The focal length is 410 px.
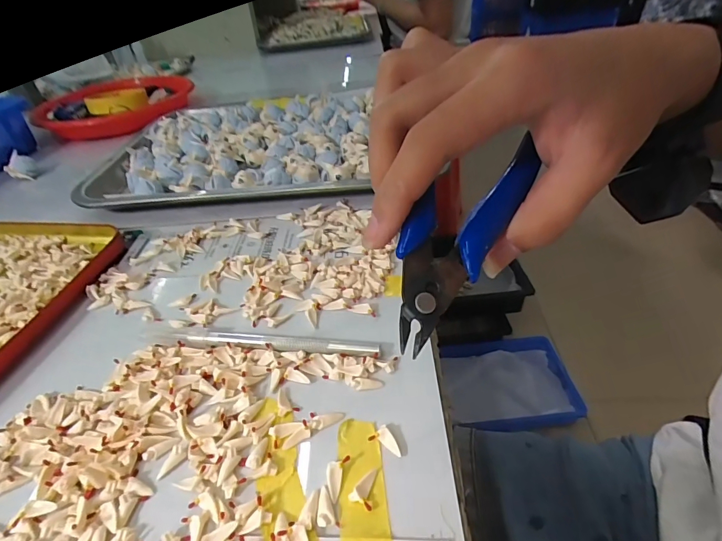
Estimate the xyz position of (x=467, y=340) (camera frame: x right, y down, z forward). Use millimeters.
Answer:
(298, 196, 1132)

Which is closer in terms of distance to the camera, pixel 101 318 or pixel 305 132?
pixel 101 318

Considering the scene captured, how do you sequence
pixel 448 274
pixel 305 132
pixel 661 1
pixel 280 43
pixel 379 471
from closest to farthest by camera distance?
pixel 448 274
pixel 379 471
pixel 305 132
pixel 280 43
pixel 661 1

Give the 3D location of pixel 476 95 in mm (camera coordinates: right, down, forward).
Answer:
(40, -61, 140)

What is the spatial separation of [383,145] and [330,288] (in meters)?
0.13

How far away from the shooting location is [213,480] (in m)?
0.18

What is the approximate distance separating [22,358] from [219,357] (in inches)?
5.17

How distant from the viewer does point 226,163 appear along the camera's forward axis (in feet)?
1.30

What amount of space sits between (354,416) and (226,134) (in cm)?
36.1

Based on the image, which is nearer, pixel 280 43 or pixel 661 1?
pixel 280 43

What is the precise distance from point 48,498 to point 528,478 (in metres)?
0.32

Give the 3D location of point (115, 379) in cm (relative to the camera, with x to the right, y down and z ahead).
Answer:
(-13.7, 6.0, 22.5)

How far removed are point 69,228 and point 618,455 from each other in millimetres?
508

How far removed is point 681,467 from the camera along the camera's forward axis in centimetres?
28.9

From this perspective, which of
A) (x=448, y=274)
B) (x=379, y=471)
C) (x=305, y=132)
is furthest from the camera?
(x=305, y=132)

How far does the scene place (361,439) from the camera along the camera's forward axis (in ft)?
0.63

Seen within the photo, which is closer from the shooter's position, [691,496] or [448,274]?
[448,274]

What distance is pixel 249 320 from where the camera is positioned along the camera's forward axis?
0.846 feet

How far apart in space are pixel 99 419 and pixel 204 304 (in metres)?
0.09

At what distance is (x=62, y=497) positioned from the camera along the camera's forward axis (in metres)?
0.18

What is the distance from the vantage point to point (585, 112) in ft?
0.48

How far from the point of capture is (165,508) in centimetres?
17.6

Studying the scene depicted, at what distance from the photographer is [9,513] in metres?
0.18
